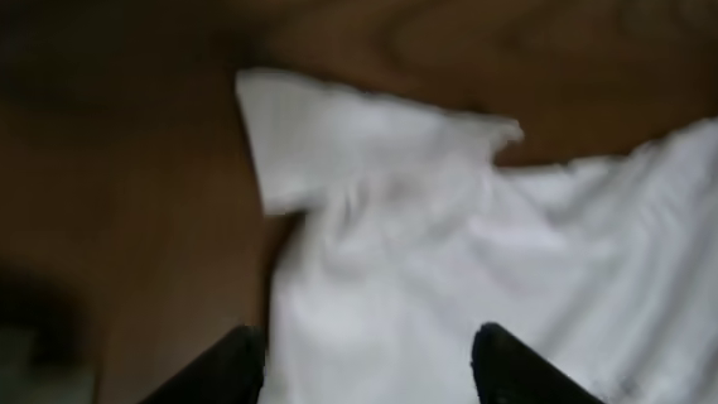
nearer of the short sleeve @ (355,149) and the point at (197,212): point at (197,212)
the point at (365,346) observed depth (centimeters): 23.8
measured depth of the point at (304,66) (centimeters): 23.3
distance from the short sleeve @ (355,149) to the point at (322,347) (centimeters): 11.4
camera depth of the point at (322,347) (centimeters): 22.8
